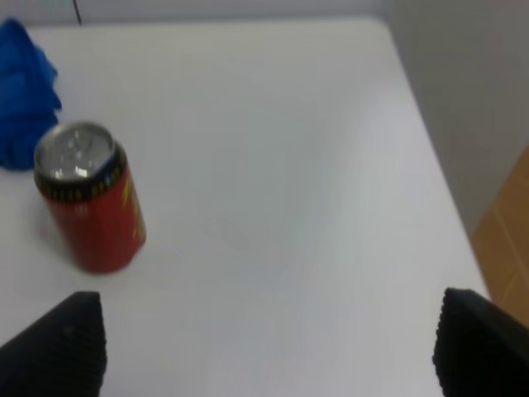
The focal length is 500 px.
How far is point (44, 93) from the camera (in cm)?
48.0
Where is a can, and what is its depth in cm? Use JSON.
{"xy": [89, 199], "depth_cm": 34.1}
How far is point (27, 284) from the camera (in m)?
0.403
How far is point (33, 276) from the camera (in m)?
0.409
